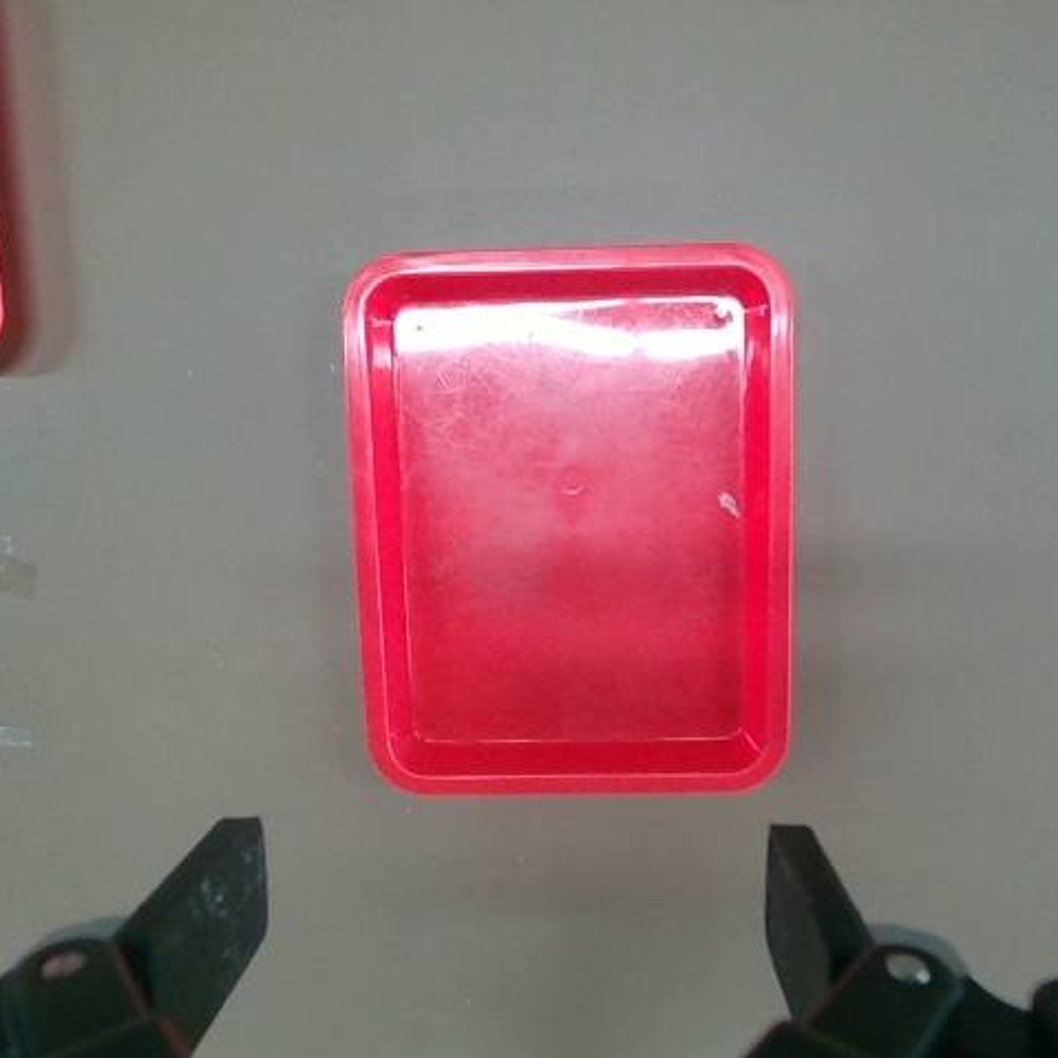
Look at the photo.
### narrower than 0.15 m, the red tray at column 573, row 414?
no

